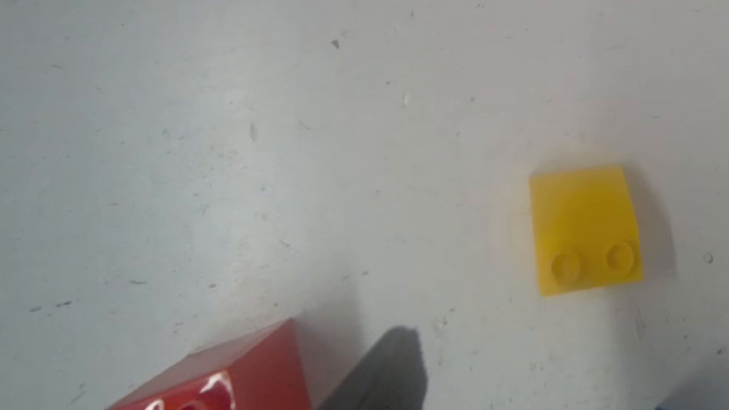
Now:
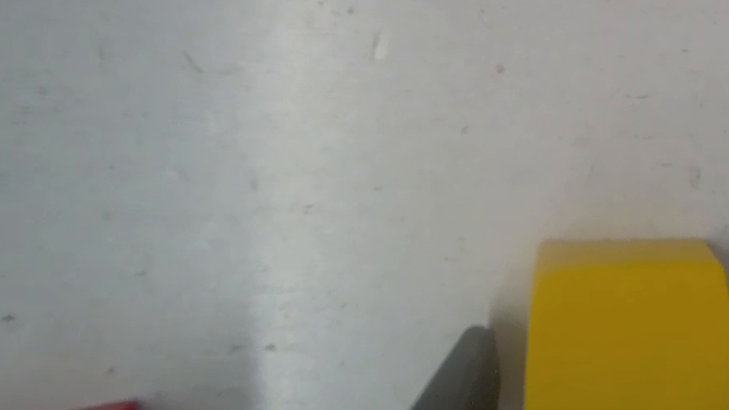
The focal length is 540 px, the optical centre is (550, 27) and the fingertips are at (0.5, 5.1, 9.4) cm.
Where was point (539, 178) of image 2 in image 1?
[500, 153]
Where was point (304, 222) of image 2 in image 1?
[375, 200]
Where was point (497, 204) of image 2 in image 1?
[480, 171]
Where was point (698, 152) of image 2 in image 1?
[581, 124]
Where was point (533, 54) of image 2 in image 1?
[488, 89]
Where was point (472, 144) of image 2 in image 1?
[462, 142]
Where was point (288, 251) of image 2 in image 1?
[368, 218]
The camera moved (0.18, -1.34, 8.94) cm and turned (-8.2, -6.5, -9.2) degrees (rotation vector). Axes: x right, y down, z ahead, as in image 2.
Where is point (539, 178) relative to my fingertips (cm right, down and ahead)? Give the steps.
In image 1: (500, 153)
Lens distortion: small
Corrected for the turn = (500, 153) rotated by (8.2, 6.5, 9.2) degrees = (549, 69)
Shift in y = 69 - 178 = -109 px
Pixels from centre = 69 - 27 = 42 px
Depth = (focal length * move down - pixels from centre * move ahead) / shift = (540 * (-1.34) - 42 * 8.94) / (-109) = (-723.6 - 375.48) / (-109) = -1099.08 / (-109) = 10.1 cm
Right of the camera ≈ -0.2 cm
Down from the camera ≈ 2.6 cm
Offset = (right, down, depth) - fingertips = (-0.2, 2.6, 10.1) - (0.5, 5.1, 9.4) = (-0.7, -2.5, 0.7) cm
Between the fingers? no
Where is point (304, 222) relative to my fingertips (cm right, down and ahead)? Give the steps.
In image 1: (375, 200)
Lens distortion: small
Corrected for the turn = (375, 200) rotated by (8.2, 6.5, 9.2) degrees = (427, 91)
Shift in y = 91 - 222 = -131 px
Pixels from centre = 91 - 27 = 64 px
Depth = (focal length * move down - pixels from centre * move ahead) / shift = (540 * (-1.34) - 64 * 8.94) / (-131) = (-723.6 - 572.16) / (-131) = -1295.76 / (-131) = 9.9 cm
Right of the camera ≈ -4.6 cm
Down from the camera ≈ 3.4 cm
Offset = (right, down, depth) - fingertips = (-4.6, 3.4, 9.9) - (0.5, 5.1, 9.4) = (-5.1, -1.7, 0.5) cm
Between the fingers? no
